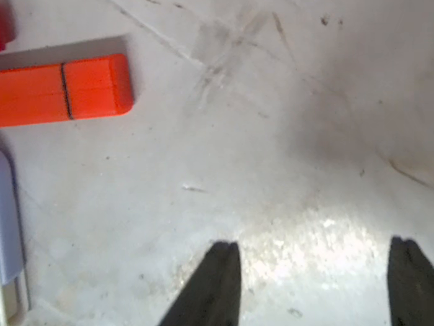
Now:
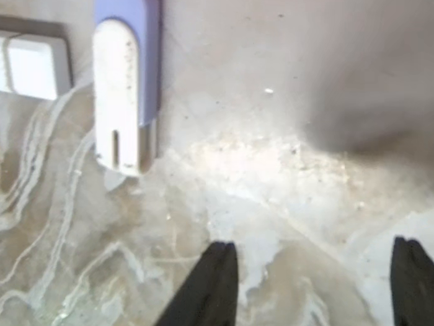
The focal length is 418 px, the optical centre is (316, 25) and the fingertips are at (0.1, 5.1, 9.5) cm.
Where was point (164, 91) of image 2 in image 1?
[27, 245]
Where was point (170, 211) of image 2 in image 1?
out of view
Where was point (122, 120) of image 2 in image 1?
out of view
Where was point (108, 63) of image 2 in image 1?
out of view
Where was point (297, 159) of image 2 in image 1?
[145, 283]
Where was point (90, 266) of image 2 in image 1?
out of view
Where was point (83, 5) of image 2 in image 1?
out of view
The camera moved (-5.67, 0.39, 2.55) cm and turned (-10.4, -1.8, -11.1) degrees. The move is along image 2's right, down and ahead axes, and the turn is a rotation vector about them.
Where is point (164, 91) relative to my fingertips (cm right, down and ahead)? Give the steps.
In image 1: (27, 245)
Lens distortion: small
With the camera's turn undone = (27, 245) rotated by (10.4, 1.8, 11.1) degrees = (36, 101)
Shift in x = 36 - 164 = -128 px
Pixels from centre = 36 - 316 = -280 px
Depth = (focal length × move right - pixels from centre × move ahead) / shift = (418 × (-5.67) - (-280) × 2.55) / (-128) = (-2370.06 - (-714)) / (-128) = -1656.06 / (-128) = 12.9 cm
Right of the camera ≈ -4.7 cm
Down from the camera ≈ 1.9 cm
From the fingertips = (right, down, depth) - fingertips = (-4.7, 1.9, 12.9) - (0.1, 5.1, 9.5) = (-4.8, -3.2, 3.4) cm
Is that point where the fingertips would close? no
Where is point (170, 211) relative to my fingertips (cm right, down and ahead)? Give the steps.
In image 1: out of view, so can't triangulate
Depth ≈ 14.0 cm
Right of the camera ≈ -4.9 cm
Down from the camera ≈ 5.8 cm
From the fingertips = (right, down, depth) - fingertips = (-4.9, 5.8, 14.0) - (0.1, 5.1, 9.5) = (-5.0, 0.7, 4.5) cm
Is that point where the fingertips would close? no
